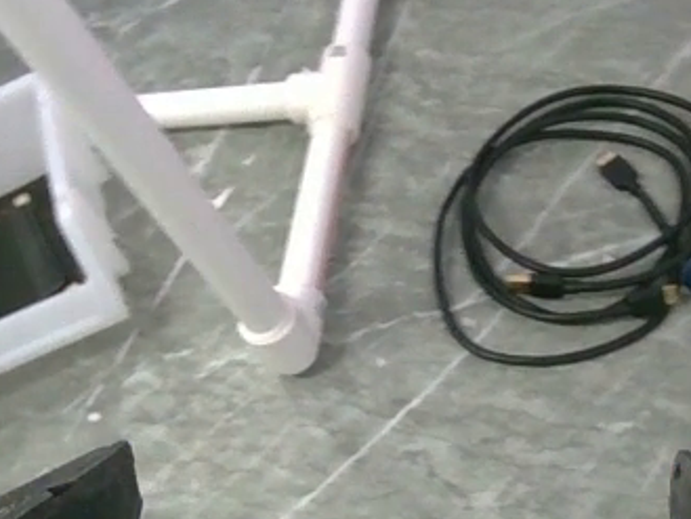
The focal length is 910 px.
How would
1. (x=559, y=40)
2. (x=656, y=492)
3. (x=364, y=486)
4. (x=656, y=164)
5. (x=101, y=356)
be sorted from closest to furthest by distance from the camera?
(x=656, y=492) < (x=364, y=486) < (x=656, y=164) < (x=101, y=356) < (x=559, y=40)

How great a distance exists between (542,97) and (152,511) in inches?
13.76

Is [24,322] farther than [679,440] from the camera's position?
Yes

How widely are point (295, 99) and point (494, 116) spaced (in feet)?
0.43

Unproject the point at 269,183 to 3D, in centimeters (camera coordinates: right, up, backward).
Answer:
(-4.8, 4.9, -62.0)

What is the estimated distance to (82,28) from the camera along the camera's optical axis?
35.0 centimetres

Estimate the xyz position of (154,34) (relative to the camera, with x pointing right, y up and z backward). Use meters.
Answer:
(-0.147, 0.173, -0.750)

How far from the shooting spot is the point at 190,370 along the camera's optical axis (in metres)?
0.55

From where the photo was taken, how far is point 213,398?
53.5 centimetres

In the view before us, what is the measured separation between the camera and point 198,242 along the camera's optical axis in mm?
430

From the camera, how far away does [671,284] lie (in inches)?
18.44

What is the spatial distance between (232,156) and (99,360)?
167 mm

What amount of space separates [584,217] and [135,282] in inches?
11.35

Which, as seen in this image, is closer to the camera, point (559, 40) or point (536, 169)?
point (536, 169)

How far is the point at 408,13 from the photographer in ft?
2.22

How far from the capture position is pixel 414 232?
56.0 cm

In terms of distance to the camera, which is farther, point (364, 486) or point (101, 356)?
point (101, 356)

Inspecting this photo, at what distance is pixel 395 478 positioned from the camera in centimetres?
47.0

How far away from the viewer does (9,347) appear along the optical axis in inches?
21.85

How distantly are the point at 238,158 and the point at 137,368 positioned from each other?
16.5 centimetres

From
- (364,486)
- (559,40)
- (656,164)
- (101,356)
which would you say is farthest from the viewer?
(559,40)

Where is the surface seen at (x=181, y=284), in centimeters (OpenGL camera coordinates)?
(-10.2, -1.7, -59.3)

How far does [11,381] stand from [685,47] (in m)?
0.48
